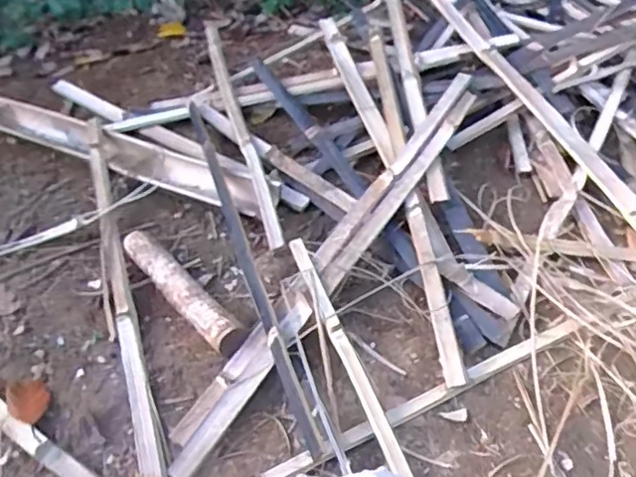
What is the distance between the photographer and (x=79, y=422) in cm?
86.8

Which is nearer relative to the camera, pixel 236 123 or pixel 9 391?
pixel 9 391

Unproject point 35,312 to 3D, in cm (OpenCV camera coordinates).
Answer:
(-50.8, 13.3, 103.2)

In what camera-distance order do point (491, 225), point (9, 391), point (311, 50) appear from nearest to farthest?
point (9, 391), point (491, 225), point (311, 50)

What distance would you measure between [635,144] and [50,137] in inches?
52.53

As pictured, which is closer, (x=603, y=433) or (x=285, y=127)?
(x=603, y=433)

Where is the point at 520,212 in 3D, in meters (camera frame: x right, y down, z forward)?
(0.391, -0.051, 1.110)

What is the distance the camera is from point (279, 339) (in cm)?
86.5

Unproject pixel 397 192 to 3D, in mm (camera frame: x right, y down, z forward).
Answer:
(142, -83, 1031)

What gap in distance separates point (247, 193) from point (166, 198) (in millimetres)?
173

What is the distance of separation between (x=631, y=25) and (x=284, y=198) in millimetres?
827

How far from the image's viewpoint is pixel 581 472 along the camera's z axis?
2.490ft

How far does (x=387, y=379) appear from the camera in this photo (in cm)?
88.4

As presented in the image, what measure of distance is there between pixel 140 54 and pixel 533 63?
1239 millimetres

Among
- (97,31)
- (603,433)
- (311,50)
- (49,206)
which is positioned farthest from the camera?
(97,31)

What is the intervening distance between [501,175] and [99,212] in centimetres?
81.1

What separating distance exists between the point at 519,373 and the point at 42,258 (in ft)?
2.95

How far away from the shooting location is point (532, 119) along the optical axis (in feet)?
4.00

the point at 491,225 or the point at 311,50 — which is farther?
the point at 311,50

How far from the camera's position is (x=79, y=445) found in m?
0.84

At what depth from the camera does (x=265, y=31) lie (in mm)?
1893

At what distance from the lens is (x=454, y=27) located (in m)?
1.38

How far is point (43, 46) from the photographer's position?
6.684 feet
